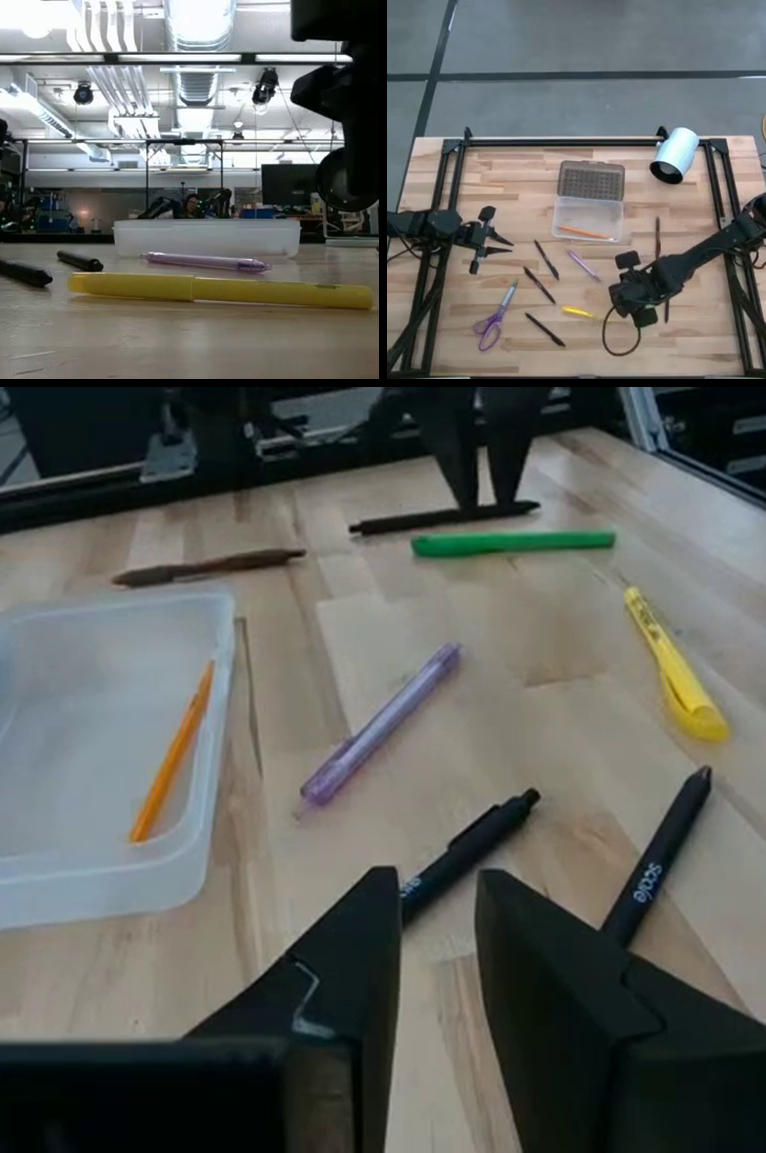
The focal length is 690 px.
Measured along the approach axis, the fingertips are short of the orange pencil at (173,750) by 22.0 cm.
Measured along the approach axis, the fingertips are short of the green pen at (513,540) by 42.1 cm.
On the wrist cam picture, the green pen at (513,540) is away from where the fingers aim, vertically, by 4.6 cm up.
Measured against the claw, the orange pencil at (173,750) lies left.
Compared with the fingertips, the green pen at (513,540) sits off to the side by 8.8 cm right.
